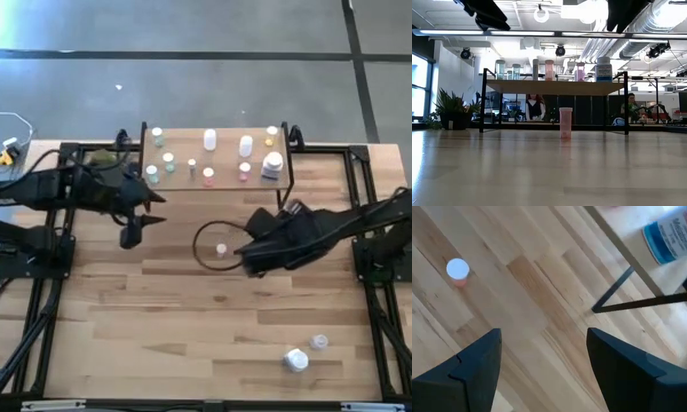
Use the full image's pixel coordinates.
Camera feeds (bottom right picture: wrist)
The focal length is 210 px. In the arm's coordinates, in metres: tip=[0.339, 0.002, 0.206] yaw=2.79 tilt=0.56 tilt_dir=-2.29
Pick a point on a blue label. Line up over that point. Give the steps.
Blue label: at (678, 230)
Where the gripper would land: (502, 335)
Gap right in the picture ≈ 0.143 m
Gap up in the picture ≈ 0.098 m
Picture right, in the arm's axes = (cos(yaw), sin(yaw)) = (cos(2.79), sin(2.79)) = (-0.939, 0.344)
Picture up, in the arm's axes = (-sin(yaw), cos(yaw)) = (-0.344, -0.939)
Move = gap right · picture right + gap up · picture up = 0.143 · (-0.939, 0.344) + 0.098 · (-0.344, -0.939) = (-0.168, -0.043) m
New position = tip + move = (0.339, 0.002) + (-0.168, -0.043) = (0.171, -0.041) m
Distance to move = √((-0.168)² + (-0.043)²) = 0.173 m
Lined up to begin with (within 0.02 m)? 0.173 ≥ 0.02, so no
